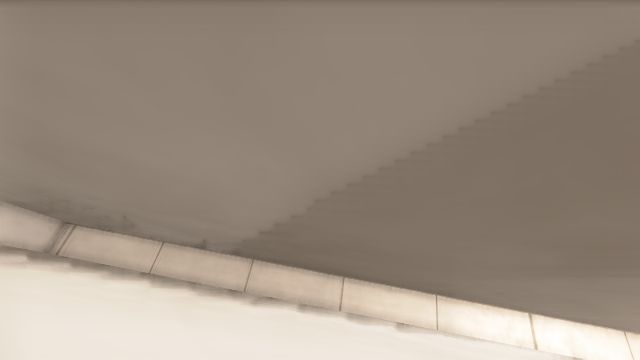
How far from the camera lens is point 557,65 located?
0.128 meters

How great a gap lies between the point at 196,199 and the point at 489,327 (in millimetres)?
1372

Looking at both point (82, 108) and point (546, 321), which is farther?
point (546, 321)

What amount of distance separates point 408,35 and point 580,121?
0.430ft

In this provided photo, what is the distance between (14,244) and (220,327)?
5.035 ft

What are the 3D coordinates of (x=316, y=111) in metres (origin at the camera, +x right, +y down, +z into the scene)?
(-0.003, -0.054, 0.191)

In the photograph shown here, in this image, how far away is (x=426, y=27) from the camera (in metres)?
0.123

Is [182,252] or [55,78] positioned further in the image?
[182,252]

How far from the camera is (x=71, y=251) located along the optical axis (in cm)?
114.3

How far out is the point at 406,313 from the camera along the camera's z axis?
1.120m

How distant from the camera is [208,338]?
3.32 inches

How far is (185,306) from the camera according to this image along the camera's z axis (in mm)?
160

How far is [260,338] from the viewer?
102 mm

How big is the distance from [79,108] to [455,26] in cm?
33.9

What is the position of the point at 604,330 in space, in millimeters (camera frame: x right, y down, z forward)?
(1345, 711, 1143)

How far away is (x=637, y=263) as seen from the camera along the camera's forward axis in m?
0.359

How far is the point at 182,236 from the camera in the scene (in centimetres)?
93.4

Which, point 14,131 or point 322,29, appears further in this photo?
point 14,131

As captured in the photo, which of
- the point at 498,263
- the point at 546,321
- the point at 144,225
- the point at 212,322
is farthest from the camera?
the point at 546,321

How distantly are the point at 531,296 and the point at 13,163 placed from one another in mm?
1351

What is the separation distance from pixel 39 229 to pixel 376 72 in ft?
5.340

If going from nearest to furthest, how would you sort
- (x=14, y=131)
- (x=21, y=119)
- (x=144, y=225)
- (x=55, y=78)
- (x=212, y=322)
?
(x=212, y=322), (x=55, y=78), (x=21, y=119), (x=14, y=131), (x=144, y=225)

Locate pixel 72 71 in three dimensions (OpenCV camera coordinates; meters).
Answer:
(-0.204, -0.090, 0.200)
